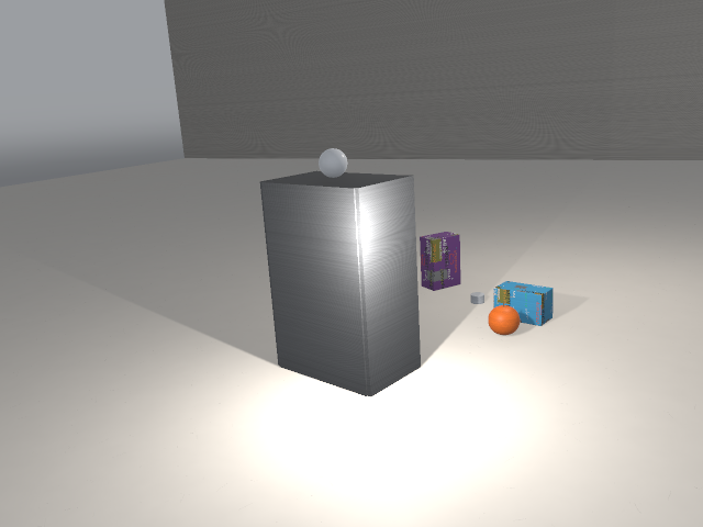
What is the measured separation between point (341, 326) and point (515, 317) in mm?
446

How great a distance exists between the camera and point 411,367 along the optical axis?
4.245 ft

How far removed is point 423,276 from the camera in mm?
1836

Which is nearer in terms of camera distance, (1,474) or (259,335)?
(1,474)

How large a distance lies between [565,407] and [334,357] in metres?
0.43

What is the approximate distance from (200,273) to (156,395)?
2.993ft

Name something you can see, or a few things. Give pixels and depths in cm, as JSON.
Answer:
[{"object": "box", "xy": [526, 301], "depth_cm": 150.4}, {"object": "ball", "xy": [333, 163], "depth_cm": 122.8}]

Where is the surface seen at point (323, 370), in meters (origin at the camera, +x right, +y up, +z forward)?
(-0.056, -0.213, 1.273)

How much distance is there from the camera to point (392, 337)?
1.23 metres

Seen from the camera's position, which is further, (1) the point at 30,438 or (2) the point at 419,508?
(1) the point at 30,438

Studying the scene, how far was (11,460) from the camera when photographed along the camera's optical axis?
3.497 ft

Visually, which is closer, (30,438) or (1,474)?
(1,474)

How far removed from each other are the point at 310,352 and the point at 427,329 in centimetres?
35.3

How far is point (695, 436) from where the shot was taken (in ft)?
3.30

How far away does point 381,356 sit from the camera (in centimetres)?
121.4

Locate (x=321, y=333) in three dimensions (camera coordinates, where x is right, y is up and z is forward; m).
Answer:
(-0.059, -0.137, 1.251)

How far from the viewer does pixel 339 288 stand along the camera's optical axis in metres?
1.19

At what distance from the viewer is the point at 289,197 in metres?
1.22
